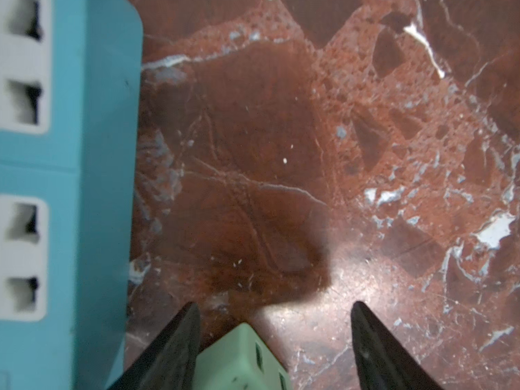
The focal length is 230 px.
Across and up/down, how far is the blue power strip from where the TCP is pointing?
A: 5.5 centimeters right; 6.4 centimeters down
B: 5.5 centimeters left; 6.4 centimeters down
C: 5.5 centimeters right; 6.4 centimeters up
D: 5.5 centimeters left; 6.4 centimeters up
D

